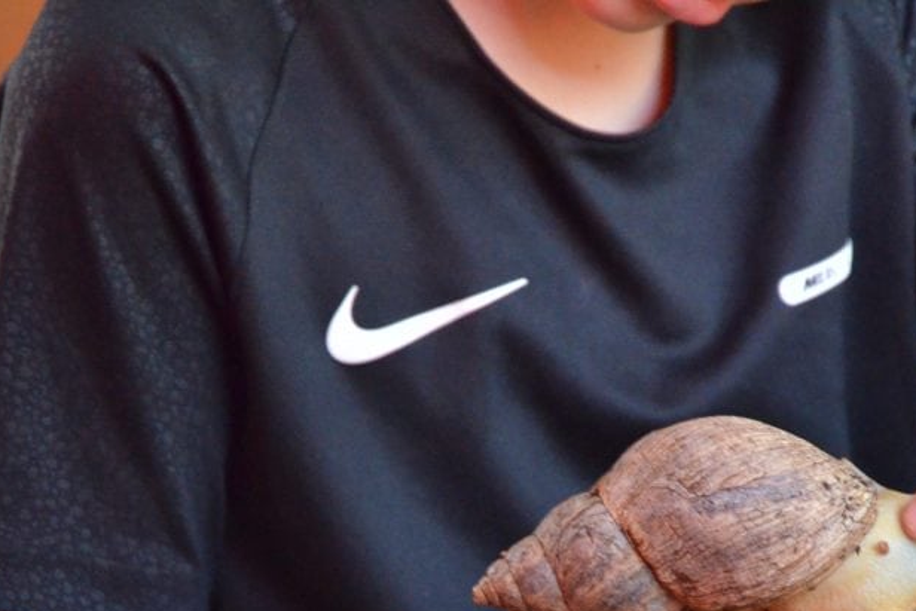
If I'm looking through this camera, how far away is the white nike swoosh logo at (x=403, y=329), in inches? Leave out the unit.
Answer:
34
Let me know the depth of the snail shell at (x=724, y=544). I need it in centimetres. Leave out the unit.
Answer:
78
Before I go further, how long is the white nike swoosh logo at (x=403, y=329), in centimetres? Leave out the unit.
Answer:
7
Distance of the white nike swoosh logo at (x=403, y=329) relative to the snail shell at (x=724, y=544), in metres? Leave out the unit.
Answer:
0.15
